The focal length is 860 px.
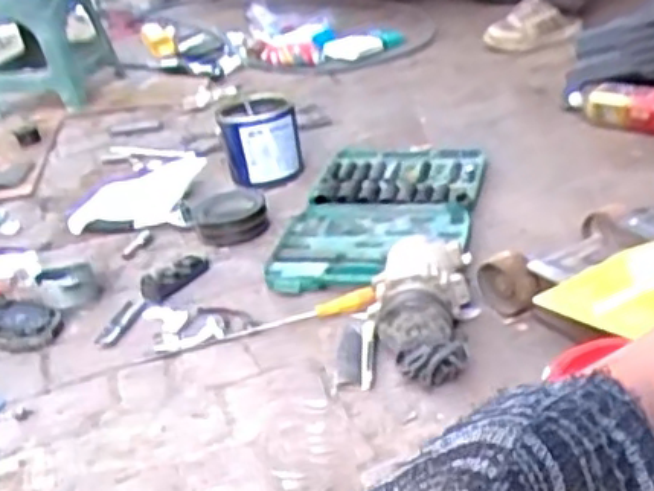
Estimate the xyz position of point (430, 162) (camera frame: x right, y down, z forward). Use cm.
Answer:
(19.6, -15.7, 161.8)

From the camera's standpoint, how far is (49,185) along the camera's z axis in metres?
1.68

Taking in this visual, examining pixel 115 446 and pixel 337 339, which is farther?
pixel 337 339

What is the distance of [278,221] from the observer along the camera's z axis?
1468mm

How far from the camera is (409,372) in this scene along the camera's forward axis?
1.11m

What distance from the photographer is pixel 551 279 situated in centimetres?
120.2

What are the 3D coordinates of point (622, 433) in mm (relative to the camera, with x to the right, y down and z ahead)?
(77, 49, 224)

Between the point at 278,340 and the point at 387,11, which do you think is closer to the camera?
the point at 278,340

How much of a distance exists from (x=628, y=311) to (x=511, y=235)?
0.43 meters

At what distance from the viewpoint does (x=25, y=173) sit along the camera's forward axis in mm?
1710

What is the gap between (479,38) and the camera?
2.19 meters

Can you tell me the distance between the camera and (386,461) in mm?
1021

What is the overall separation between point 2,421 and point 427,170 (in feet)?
2.82

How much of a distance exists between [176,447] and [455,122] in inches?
40.60

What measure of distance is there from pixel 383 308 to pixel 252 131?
55.1cm

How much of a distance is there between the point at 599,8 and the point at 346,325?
4.926 feet

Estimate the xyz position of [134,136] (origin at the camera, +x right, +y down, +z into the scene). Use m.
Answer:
(-0.404, -0.229, 1.806)

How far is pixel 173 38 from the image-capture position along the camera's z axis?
220.6 centimetres

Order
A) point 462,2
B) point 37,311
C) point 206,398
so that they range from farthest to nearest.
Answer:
1. point 462,2
2. point 37,311
3. point 206,398

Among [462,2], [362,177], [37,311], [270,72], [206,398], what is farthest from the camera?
[462,2]

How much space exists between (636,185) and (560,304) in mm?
613

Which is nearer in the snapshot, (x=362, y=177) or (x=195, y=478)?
(x=195, y=478)

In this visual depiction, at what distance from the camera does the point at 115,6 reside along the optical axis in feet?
7.72
